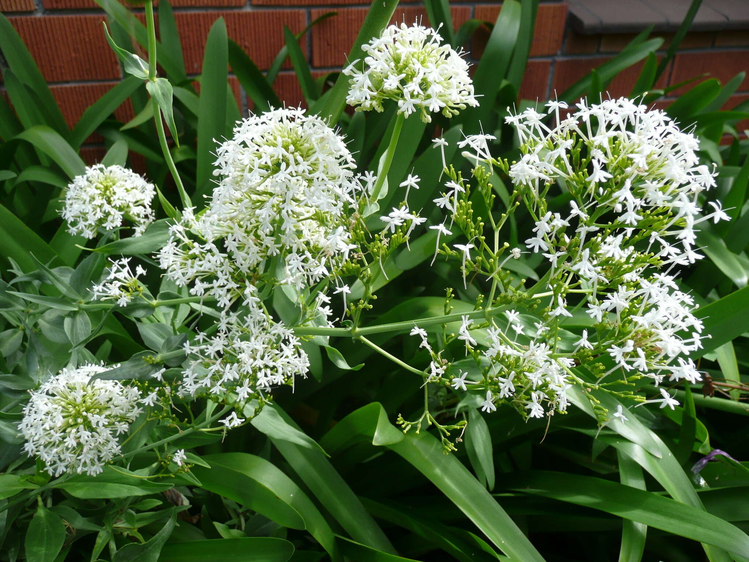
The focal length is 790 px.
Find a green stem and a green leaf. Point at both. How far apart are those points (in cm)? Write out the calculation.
Green stem: pixel (398, 325), depth ≈ 34.7 cm
Green leaf: pixel (212, 104), depth ≈ 60.6 cm
Gap across the image ≈ 20.6 cm
Depth gap = 60.6 − 34.7 = 25.9 cm
Straight-line distance = √(gap across the image² + depth gap²) = √(20.6² + 25.9²) = 33.1 cm
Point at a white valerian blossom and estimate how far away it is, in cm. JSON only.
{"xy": [594, 251], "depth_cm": 31.9}
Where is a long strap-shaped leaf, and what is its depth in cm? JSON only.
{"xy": [331, 490], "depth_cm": 46.7}
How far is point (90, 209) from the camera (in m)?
0.423
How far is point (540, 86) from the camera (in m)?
0.874
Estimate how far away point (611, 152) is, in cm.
31.7
